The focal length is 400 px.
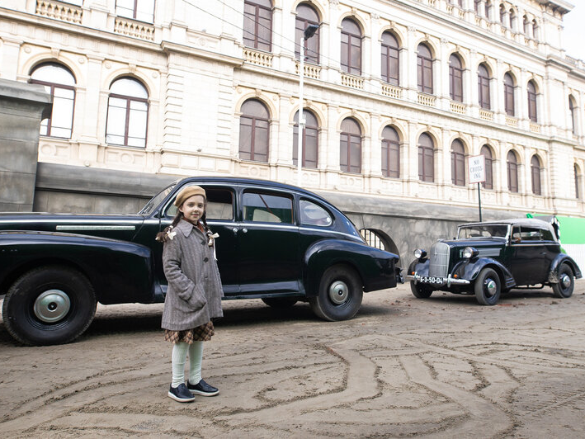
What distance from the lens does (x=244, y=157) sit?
61.9ft

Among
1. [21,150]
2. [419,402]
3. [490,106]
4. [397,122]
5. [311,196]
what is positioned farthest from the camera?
[490,106]

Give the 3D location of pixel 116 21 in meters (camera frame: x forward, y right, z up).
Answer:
(16.69, -7.30, 8.20)

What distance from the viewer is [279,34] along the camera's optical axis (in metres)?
19.8

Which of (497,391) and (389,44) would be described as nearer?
(497,391)

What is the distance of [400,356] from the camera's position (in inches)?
165

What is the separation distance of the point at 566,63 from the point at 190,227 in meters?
36.1

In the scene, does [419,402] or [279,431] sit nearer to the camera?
[279,431]

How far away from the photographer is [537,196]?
27.7 m

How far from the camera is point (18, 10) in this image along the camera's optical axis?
49.5ft

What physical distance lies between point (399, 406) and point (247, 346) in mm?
2180

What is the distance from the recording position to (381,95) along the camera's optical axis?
71.4 feet

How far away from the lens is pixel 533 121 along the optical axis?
93.8 feet

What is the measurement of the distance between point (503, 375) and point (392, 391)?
117cm

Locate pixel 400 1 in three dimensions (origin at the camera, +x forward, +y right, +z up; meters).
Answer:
(22.73, 6.11, 12.34)

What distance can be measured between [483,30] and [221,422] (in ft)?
97.0

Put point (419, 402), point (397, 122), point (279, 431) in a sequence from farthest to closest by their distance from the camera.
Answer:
point (397, 122), point (419, 402), point (279, 431)

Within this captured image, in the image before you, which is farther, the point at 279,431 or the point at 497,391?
the point at 497,391

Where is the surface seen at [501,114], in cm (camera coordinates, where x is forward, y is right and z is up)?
(2646, 1374, 692)

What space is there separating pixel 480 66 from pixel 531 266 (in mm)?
21147

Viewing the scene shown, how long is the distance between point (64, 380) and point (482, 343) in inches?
175

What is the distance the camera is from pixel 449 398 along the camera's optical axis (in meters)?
3.00

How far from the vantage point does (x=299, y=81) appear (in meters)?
19.8
